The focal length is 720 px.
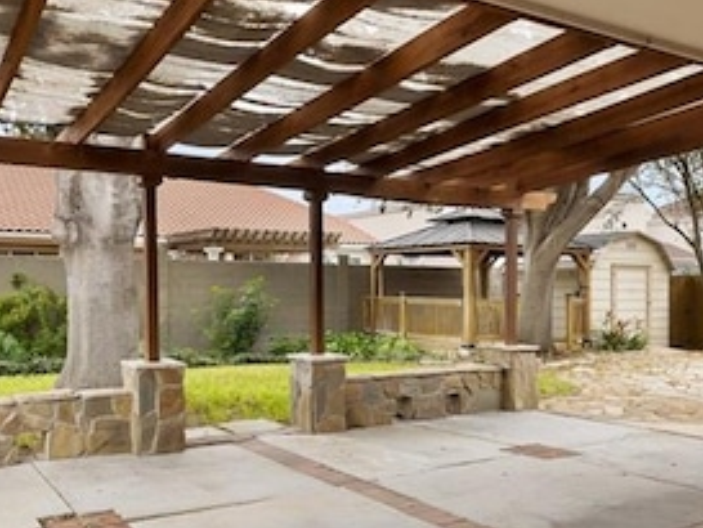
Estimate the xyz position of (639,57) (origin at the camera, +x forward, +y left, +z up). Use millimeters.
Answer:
(4853, -1750, 1272)

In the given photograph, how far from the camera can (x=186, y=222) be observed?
17234mm

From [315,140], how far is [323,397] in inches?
99.2

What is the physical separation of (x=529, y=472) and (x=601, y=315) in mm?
13966

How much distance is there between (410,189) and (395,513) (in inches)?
156

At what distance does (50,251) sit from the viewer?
13.7 meters

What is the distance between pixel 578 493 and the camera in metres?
5.19

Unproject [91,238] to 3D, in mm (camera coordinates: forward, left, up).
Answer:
(8289, 3167, 303)

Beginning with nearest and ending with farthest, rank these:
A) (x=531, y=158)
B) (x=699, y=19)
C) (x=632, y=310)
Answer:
(x=699, y=19) < (x=531, y=158) < (x=632, y=310)

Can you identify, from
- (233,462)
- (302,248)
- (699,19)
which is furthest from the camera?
(302,248)

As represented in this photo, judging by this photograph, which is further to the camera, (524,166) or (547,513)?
(524,166)

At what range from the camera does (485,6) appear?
3742mm

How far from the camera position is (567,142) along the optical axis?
694 cm

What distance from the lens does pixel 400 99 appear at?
216 inches

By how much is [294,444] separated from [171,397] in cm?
124

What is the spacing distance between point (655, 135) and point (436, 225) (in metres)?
10.5

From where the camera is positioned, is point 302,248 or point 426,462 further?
point 302,248

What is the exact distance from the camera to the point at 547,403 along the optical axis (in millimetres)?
9688

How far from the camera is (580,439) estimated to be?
712 cm

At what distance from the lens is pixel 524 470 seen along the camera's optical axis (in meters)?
5.82

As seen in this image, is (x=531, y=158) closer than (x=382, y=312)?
Yes

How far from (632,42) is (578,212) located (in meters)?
11.4

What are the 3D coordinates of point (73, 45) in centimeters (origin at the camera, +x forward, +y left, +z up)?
(410, 166, 129)
